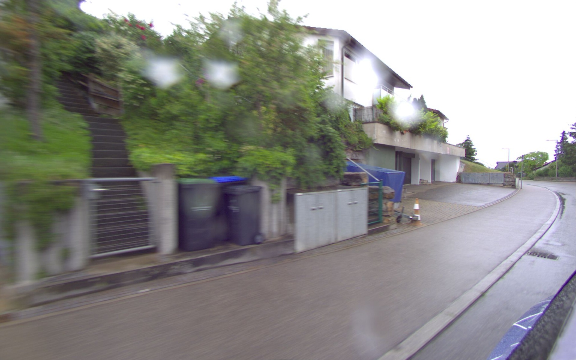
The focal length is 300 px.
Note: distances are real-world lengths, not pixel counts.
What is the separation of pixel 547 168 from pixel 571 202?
65.1 m

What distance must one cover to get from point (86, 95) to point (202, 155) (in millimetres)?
6139

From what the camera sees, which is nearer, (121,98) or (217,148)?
(217,148)

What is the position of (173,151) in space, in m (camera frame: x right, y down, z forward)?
(-2.09, -0.46, 5.62)

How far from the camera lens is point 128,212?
4.16m

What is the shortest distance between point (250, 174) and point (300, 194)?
1.18 m

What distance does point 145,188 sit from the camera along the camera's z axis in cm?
401

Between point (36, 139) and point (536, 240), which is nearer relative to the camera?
point (36, 139)

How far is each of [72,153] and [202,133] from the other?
2.11 m

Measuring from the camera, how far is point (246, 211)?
4.68 metres

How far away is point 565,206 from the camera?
14.4 metres

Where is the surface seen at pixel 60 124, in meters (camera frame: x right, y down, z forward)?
(-4.51, -1.01, 5.99)

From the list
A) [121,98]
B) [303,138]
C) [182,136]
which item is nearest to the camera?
[303,138]

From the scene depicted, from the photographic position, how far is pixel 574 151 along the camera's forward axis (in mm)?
60404

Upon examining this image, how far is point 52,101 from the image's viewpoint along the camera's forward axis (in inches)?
300

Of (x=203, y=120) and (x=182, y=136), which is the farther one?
(x=182, y=136)

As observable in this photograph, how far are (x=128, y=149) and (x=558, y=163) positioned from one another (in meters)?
84.8

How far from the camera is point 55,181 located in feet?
10.7

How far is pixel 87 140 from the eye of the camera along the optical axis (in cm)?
601

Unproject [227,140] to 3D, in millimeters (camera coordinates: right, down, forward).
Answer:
(-1091, -676, 5760)

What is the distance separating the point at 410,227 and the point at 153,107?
705cm

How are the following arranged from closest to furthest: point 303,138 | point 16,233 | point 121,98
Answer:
point 16,233 < point 303,138 < point 121,98

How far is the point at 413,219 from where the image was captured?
867 cm
